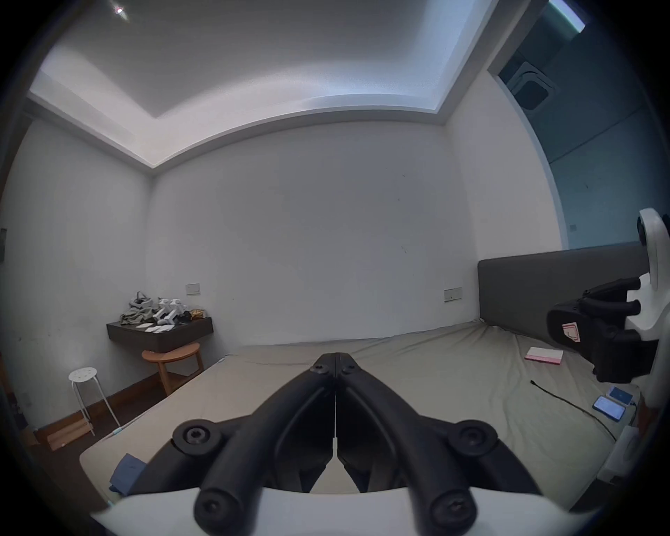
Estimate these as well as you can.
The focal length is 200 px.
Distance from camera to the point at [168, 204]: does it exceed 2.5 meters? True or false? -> false
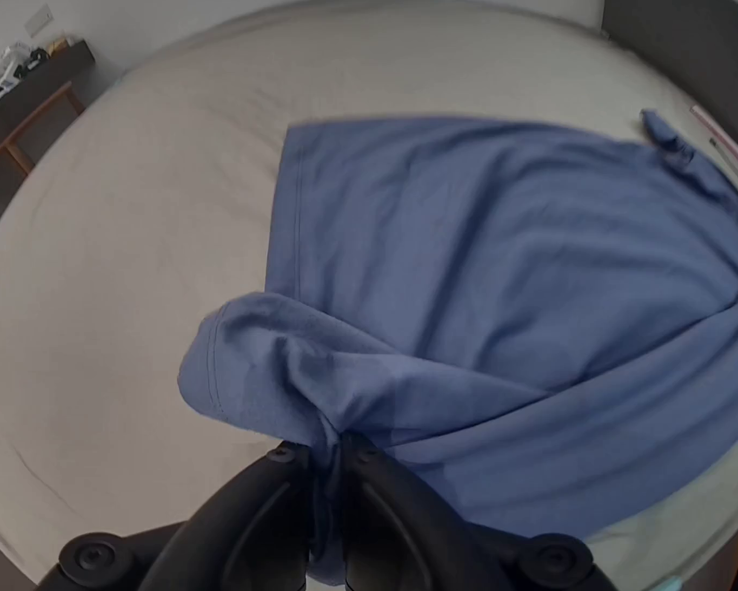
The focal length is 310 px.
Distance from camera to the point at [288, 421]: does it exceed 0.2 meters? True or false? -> false
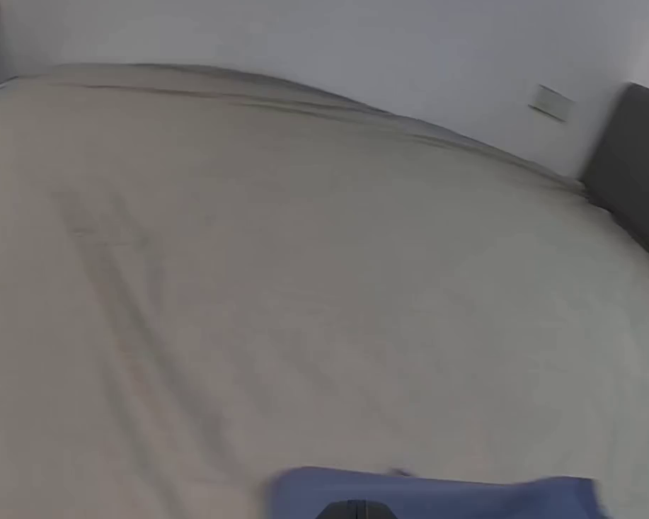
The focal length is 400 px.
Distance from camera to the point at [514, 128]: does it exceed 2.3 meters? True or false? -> false
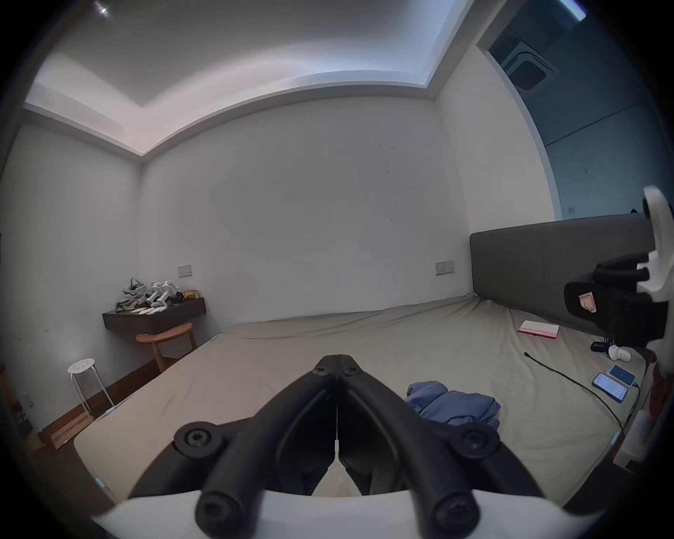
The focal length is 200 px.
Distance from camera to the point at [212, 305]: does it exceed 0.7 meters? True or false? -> true
